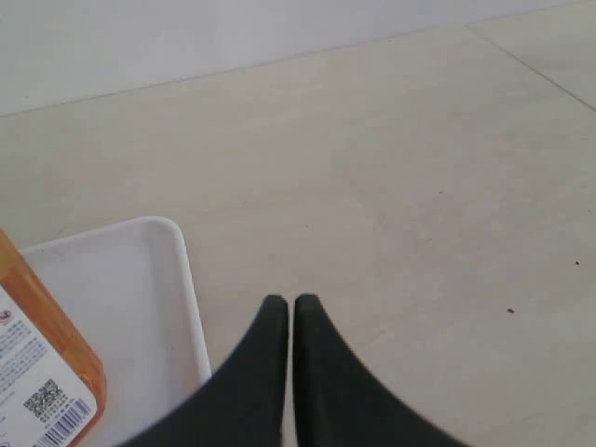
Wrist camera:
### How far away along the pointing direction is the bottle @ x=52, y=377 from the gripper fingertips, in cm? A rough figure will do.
7cm

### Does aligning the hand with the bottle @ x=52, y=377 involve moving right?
No

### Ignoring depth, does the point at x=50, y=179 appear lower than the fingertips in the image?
No

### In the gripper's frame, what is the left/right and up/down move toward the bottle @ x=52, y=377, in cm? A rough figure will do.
11cm to the left, then 8cm down

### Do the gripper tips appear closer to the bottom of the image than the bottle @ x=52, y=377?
No

